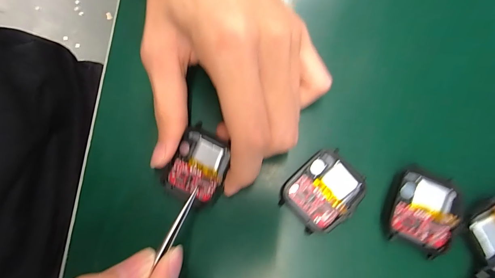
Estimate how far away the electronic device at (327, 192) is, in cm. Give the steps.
Opposite edges: (306, 233), (363, 177)
Actual span ≈ 4.8 cm
Span in pixels = sqrt((363 - 306)^2 + (233 - 177)^2) = 80 px
Focal length ≈ 270 px
Depth = focal length * actual span / span in pixels = 270 * 4.8 / 80 = 16.2 cm
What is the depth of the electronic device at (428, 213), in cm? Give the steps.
Opposite edges: (422, 170), (389, 239)
Actual span ≈ 4.5 cm
Span in pixels = sqrt((422 - 389)^2 + (239 - 170)^2) = 76 px
Depth = focal length * actual span / span in pixels = 270 * 4.5 / 76 = 16.0 cm
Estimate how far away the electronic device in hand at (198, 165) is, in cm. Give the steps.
Opposite edges: (219, 137), (178, 198)
Actual span ≈ 4.5 cm
Span in pixels = sqrt((219 - 178)^2 + (198 - 137)^2) = 73 px
Depth = focal length * actual span / span in pixels = 270 * 4.5 / 73 = 16.6 cm
